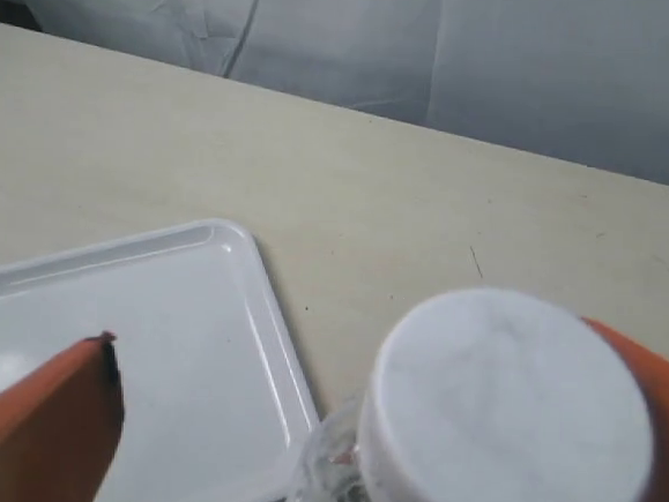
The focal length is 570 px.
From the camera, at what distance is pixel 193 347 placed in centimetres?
33.5

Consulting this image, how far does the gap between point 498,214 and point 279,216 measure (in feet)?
0.521

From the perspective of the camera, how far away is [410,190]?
42.8cm

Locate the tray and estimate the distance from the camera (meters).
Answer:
(165, 345), 0.336 meters

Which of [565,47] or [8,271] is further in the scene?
[565,47]

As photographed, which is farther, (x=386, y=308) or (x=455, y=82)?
(x=455, y=82)

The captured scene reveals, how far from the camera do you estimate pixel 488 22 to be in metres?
0.458

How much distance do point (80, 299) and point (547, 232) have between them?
0.312m

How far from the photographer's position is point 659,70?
0.434 meters

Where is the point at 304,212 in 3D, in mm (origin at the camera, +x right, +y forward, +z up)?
(-22, 410, 28)

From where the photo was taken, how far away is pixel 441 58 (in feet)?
1.630

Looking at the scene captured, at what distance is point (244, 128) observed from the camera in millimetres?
477

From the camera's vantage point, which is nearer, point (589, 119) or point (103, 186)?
point (103, 186)

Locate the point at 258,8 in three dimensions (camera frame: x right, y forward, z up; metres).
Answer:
(-0.073, 0.536, 0.233)

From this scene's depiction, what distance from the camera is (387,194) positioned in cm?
42.6

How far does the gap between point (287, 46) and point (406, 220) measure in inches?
10.01

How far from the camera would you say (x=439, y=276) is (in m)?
0.374

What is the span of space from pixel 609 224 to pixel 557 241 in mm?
46
